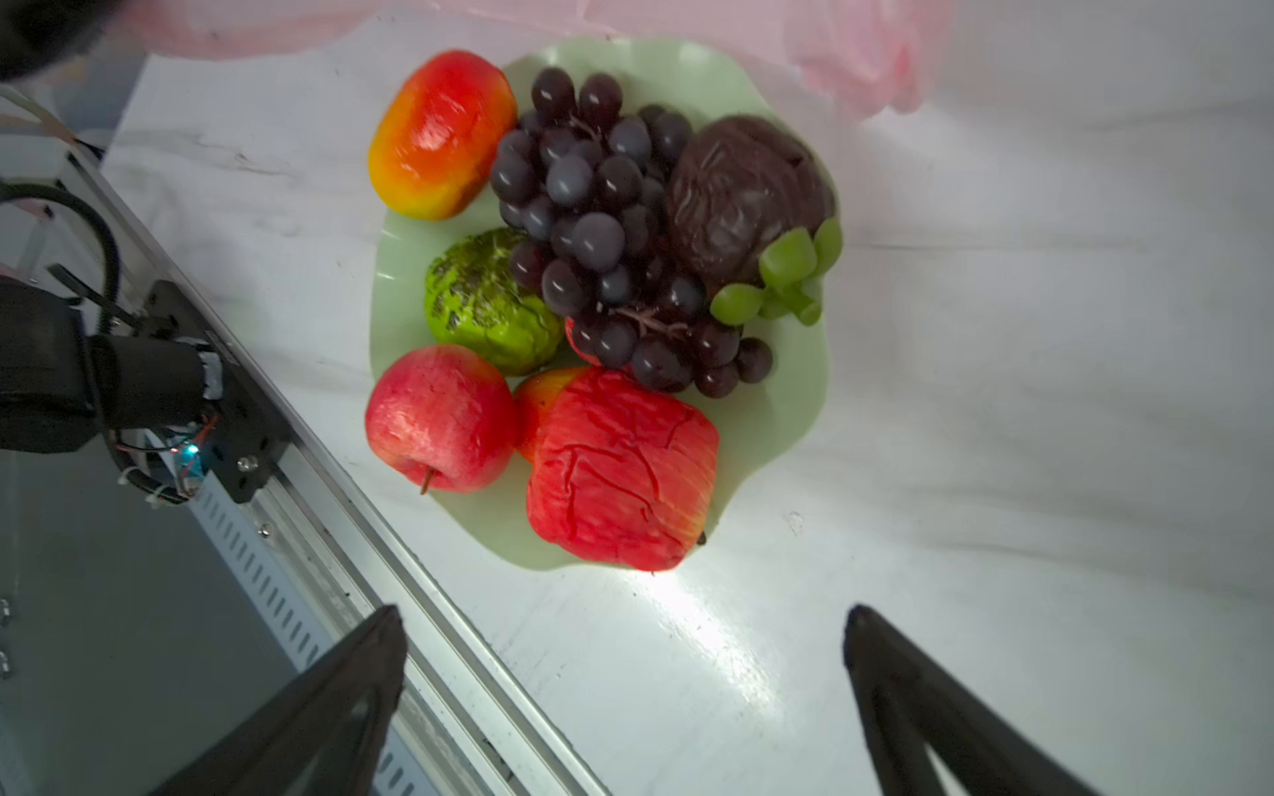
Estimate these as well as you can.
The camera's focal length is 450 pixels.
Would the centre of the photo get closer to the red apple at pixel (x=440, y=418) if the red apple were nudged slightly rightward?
Yes.

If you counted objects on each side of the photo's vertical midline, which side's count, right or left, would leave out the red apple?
Right.

